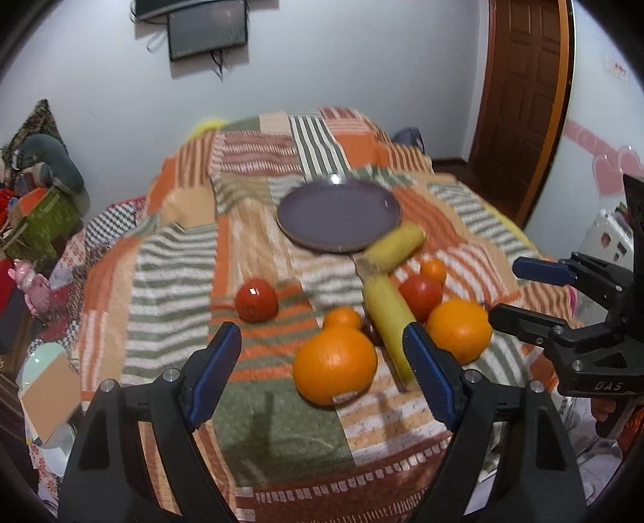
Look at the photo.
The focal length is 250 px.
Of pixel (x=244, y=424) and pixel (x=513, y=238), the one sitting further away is pixel (x=513, y=238).
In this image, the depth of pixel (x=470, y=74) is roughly 54.5 inches.
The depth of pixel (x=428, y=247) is 12.8 inches.
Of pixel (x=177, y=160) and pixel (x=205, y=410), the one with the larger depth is pixel (x=177, y=160).
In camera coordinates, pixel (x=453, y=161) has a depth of 79.0 inches.
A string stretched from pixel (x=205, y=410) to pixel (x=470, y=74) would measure 98.0 inches.
